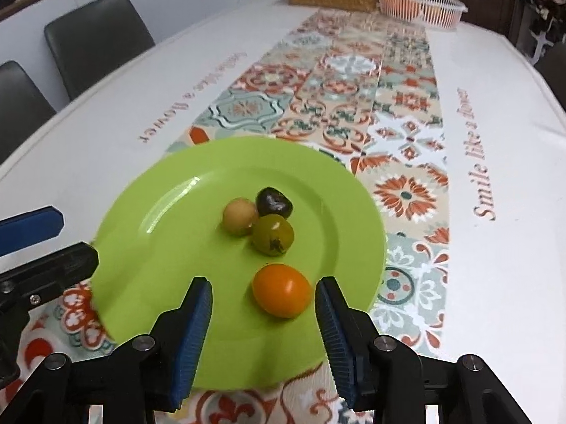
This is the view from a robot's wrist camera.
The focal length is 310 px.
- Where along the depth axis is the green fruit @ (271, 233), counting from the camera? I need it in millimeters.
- 205 mm
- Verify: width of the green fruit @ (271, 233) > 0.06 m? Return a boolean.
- false
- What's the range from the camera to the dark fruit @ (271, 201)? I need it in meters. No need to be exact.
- 0.22 m
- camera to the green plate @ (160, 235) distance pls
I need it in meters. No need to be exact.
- 0.24 m
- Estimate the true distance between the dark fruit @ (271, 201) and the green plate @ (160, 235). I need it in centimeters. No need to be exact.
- 9 cm
